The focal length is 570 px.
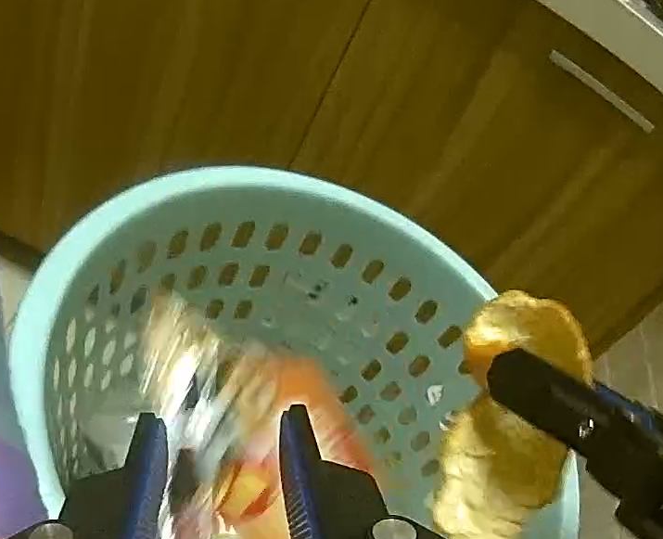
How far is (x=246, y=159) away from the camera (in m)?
0.666

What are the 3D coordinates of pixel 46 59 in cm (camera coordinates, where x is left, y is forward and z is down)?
(34.4, 61.2, -26.7)

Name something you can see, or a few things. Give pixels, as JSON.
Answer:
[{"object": "blurred snack wrapper", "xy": [215, 470]}]

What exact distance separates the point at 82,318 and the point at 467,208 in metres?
0.508

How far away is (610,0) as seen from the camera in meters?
0.447

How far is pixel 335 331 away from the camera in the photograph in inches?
14.56

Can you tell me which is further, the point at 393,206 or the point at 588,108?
the point at 393,206

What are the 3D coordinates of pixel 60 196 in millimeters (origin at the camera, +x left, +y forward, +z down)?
(393, 764, -111)

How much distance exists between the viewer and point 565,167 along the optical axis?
1.926 feet

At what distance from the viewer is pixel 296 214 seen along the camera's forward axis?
1.036 ft

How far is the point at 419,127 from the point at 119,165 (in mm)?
389

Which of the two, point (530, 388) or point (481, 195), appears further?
point (481, 195)

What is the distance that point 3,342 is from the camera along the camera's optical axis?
5.70 inches

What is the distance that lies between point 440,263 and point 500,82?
0.305 meters

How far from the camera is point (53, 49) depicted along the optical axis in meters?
0.602

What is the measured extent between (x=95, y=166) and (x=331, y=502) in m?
0.723

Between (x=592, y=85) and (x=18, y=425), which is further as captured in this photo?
(x=592, y=85)

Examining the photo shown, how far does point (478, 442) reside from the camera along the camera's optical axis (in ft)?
0.600
